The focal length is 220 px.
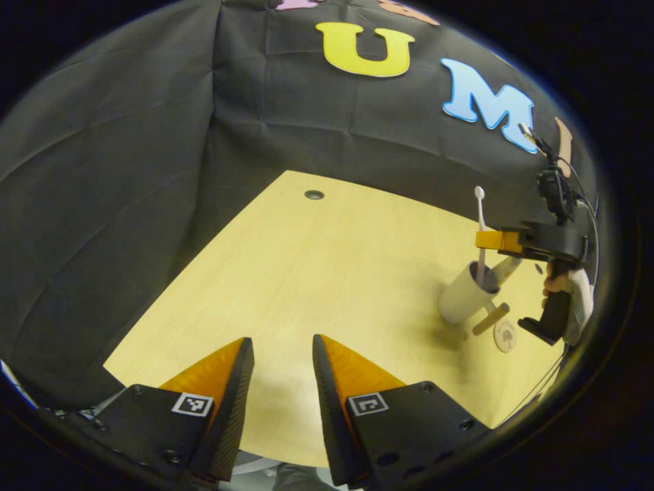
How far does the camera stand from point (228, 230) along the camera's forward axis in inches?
18.56

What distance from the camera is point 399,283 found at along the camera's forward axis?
0.420 meters

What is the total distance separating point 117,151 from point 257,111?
22.38 inches

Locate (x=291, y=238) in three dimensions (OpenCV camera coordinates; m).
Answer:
(-0.079, -0.018, 0.480)

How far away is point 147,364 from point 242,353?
0.258m

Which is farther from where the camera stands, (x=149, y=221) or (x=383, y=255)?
(x=149, y=221)

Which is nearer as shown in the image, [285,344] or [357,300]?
[285,344]

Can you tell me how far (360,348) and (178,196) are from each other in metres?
0.904

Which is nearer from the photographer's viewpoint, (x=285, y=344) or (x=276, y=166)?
(x=285, y=344)

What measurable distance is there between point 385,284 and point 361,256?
89 mm

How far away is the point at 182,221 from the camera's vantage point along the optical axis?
81.8 cm

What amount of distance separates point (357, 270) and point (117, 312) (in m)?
0.910

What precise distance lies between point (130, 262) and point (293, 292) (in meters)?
0.704

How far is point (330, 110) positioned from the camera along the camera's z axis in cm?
66.1

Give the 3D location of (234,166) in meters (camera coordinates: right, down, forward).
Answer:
(-0.396, -0.409, 0.850)

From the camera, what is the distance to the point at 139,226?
0.577 meters

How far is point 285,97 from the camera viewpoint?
65.5 cm

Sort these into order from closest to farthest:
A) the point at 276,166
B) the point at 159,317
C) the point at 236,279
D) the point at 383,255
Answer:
the point at 159,317 → the point at 236,279 → the point at 383,255 → the point at 276,166

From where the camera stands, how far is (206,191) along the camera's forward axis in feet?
3.008

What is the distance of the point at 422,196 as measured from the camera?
752 mm

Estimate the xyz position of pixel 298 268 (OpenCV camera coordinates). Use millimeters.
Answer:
(-55, 50, 414)

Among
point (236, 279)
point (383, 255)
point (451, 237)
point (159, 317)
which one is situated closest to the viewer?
point (159, 317)

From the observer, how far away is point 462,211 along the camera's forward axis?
28.85 inches
